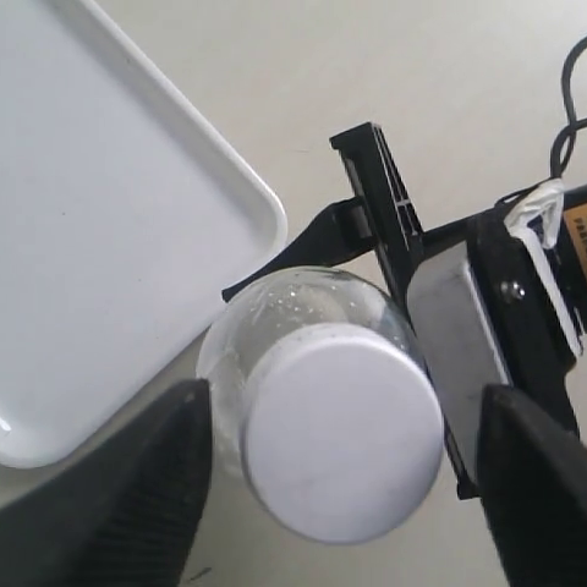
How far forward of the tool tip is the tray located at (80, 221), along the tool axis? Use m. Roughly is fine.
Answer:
0.22
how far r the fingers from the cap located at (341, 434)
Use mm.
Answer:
3
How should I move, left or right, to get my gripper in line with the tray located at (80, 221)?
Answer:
left
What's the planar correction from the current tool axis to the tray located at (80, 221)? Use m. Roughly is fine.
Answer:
0.15 left, 0.02 down
